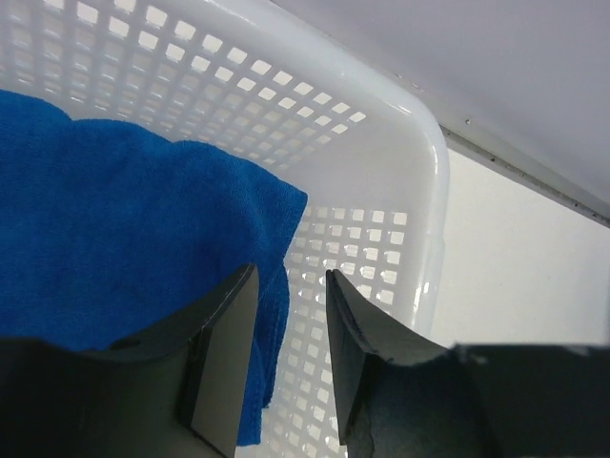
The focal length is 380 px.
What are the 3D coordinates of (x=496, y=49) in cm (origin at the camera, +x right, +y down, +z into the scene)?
(14.6, -13.9, 28.0)

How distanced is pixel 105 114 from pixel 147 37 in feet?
0.21

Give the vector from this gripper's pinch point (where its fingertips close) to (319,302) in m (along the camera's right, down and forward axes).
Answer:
(0.015, 0.026, 0.081)

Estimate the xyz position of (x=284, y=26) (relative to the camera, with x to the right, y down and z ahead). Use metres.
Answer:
(-0.007, -0.079, 0.142)

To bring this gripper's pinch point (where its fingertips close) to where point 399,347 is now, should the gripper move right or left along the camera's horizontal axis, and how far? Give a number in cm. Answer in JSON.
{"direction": "right", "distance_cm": 2.4}

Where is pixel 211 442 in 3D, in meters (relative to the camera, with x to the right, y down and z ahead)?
(-0.021, 0.047, 0.083)

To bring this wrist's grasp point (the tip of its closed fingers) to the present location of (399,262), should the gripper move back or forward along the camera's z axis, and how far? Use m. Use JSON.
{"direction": "forward", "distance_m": 0.047}

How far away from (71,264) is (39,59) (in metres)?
0.09

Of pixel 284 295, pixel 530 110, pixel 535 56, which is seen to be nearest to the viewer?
pixel 284 295

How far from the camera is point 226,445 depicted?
0.325 feet

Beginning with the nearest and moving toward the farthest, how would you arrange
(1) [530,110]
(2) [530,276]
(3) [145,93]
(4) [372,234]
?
1. (3) [145,93]
2. (4) [372,234]
3. (1) [530,110]
4. (2) [530,276]

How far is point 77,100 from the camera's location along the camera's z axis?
0.594 feet

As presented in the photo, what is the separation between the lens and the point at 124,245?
196 mm

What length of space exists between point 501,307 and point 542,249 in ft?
0.33

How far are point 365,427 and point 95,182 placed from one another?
0.583ft

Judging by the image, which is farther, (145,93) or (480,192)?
(480,192)

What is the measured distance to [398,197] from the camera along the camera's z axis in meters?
0.20

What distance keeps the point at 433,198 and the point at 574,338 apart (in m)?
0.44

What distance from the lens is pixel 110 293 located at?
0.19 metres

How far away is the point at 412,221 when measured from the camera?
195 mm

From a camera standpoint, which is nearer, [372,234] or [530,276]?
[372,234]

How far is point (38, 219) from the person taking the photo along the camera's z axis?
6.91 inches

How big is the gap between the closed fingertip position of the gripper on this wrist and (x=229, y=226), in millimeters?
77

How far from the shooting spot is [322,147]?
0.21m

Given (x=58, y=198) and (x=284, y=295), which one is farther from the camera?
(x=284, y=295)

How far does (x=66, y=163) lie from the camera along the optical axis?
0.581ft
